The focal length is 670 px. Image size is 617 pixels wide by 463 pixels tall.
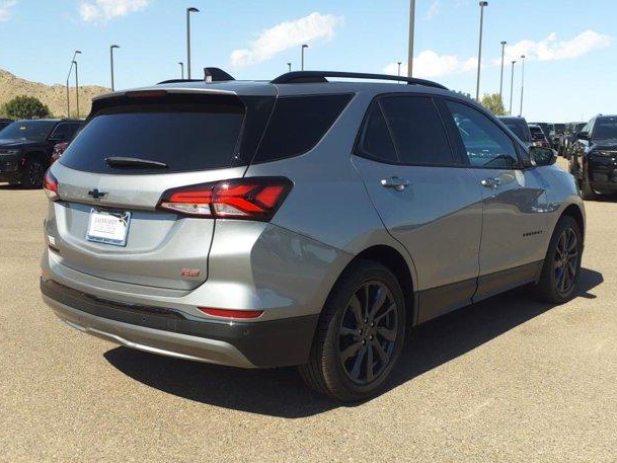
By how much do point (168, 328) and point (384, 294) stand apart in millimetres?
1251

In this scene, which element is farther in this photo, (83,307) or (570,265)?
(570,265)

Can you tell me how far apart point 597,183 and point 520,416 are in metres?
11.1

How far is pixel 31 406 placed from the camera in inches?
143

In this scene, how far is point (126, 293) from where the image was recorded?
3.32 m

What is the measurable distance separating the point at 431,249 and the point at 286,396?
1.22 m

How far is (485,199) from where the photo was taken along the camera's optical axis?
15.1 feet

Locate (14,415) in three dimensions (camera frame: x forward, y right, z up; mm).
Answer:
(3524, -1533, -962)

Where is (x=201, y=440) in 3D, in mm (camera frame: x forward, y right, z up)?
(3263, -519, -1010)

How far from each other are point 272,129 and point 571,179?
3.66 meters

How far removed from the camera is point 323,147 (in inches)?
137

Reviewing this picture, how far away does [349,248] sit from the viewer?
11.2 feet

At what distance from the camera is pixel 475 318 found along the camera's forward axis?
5.44 meters

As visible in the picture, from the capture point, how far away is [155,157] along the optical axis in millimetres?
3300

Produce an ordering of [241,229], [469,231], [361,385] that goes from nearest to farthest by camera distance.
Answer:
[241,229]
[361,385]
[469,231]

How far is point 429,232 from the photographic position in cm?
402

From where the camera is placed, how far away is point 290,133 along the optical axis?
11.0 feet

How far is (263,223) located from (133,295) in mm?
762

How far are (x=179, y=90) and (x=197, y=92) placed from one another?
0.11 m

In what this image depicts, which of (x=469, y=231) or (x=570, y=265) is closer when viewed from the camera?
(x=469, y=231)

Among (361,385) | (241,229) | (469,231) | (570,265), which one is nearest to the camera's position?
(241,229)

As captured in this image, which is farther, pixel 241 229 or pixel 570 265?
pixel 570 265

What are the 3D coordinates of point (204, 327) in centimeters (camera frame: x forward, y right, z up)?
(311, -48, -44)
